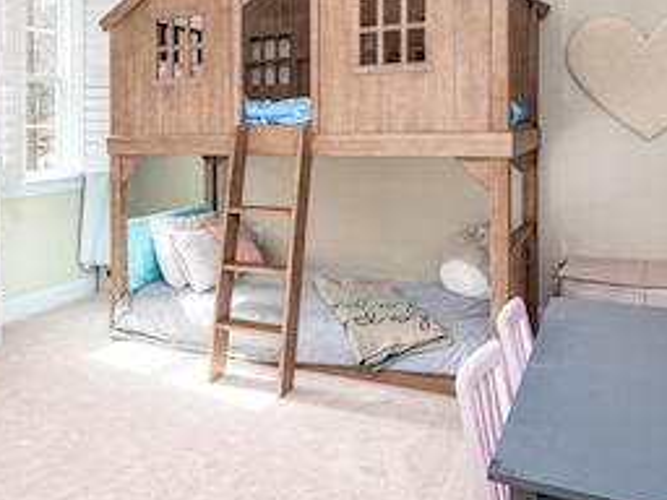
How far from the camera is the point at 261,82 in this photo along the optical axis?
4454 millimetres

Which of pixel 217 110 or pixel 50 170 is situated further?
pixel 50 170

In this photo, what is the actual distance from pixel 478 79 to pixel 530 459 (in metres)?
2.17

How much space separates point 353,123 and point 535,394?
79.4 inches

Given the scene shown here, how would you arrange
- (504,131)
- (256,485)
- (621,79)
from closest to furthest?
(256,485) < (504,131) < (621,79)

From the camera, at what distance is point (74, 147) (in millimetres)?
4662

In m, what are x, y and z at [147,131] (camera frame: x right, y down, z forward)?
(-0.99, -0.63, 3.71)

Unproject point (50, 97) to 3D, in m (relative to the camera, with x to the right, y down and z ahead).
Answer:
(-1.87, -1.00, 4.51)

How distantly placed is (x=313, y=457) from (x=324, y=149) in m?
1.37

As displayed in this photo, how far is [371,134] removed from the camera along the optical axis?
3.31 meters

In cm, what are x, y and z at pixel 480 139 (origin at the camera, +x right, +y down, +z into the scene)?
(59, -47, 313)

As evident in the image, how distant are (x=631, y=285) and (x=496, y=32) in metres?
1.28

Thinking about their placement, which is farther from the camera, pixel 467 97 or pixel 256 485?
pixel 467 97

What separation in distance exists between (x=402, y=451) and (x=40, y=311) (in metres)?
2.68

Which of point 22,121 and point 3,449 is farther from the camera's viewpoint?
point 22,121

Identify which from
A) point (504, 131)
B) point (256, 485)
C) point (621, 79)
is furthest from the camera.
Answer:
point (621, 79)

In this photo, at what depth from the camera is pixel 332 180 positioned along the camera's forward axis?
15.2 feet

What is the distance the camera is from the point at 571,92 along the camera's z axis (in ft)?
13.2

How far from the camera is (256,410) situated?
3.17m

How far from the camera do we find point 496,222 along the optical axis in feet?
10.6

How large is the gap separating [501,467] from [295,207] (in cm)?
226

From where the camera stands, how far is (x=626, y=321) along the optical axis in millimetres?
2121

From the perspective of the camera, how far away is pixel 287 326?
338cm
